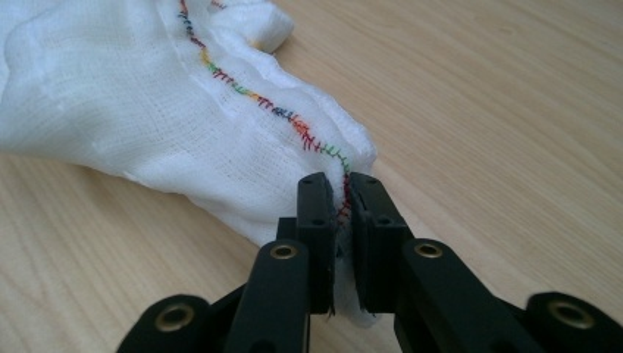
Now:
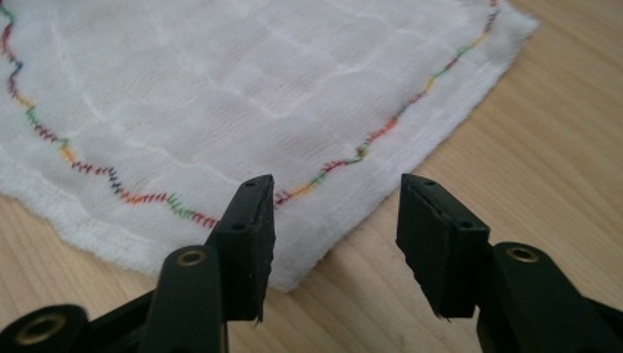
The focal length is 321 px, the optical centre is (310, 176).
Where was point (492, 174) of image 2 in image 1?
[499, 145]
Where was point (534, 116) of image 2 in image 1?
[530, 95]
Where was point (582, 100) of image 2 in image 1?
[572, 80]
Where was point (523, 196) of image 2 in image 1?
[530, 164]
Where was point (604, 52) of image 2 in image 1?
[586, 39]
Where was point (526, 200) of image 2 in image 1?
[533, 167]
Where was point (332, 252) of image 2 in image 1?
hidden
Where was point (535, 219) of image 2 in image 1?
[543, 184]
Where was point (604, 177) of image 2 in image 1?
[601, 145]
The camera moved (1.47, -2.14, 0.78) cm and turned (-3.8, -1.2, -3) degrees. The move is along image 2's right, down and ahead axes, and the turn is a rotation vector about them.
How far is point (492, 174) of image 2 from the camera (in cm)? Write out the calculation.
In image 1: (499, 145)
Lens distortion: small
Without the rotation = (499, 145) rotated by (3.8, 1.2, 3) degrees = (512, 133)
Parallax in y = 133 - 174 = -41 px
Pixels from centre = 133 - 176 = -43 px
Depth = (focal length * move down - pixels from centre * move ahead) / parallax = (321 * (-2.14) - (-43) * 0.78) / (-41) = (-686.94 - (-33.54)) / (-41) = -653.4 / (-41) = 15.9 cm
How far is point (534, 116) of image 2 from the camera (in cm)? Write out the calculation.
In image 1: (530, 95)
Lens distortion: small
Without the rotation = (530, 95) rotated by (3.8, 1.2, 3) degrees = (549, 83)
Parallax in y = 83 - 116 = -33 px
Pixels from centre = 83 - 176 = -93 px
Depth = (focal length * move down - pixels from centre * move ahead) / parallax = (321 * (-2.14) - (-93) * 0.78) / (-33) = (-686.94 - (-72.54)) / (-33) = -614.4 / (-33) = 18.6 cm
